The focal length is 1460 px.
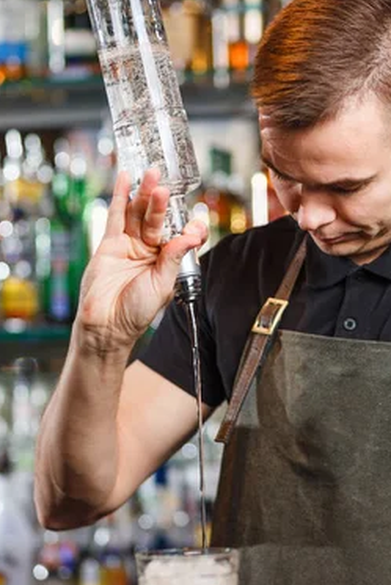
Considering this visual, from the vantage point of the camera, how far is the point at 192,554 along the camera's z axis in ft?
4.27

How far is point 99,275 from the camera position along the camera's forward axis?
1.69 m

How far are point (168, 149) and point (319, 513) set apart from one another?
0.54 meters

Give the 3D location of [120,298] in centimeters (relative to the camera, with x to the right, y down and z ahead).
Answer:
(-9, 1, 168)

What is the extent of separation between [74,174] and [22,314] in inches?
14.8

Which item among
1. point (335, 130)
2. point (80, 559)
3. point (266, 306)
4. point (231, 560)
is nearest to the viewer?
point (231, 560)

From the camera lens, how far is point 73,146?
357cm

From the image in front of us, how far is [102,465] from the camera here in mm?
1821

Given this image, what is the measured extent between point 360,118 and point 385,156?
0.06 m

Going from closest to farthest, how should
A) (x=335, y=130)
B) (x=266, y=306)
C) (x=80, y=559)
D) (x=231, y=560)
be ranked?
(x=231, y=560), (x=335, y=130), (x=266, y=306), (x=80, y=559)

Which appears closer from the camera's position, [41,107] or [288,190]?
[288,190]

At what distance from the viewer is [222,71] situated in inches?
128

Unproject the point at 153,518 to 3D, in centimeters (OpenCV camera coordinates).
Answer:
(-10, 52, 336)

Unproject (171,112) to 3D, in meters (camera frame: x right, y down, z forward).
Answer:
(-0.03, -0.20, 1.59)

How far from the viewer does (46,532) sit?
334 cm

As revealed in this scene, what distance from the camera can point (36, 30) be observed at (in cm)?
342

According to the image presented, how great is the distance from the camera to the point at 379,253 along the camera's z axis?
6.17 feet

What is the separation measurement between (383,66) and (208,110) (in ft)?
5.92

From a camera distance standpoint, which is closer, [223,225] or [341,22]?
[341,22]

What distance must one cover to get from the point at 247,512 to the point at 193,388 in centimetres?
18

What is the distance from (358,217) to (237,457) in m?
0.40

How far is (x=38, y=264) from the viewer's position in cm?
344

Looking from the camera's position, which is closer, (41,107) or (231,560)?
(231,560)
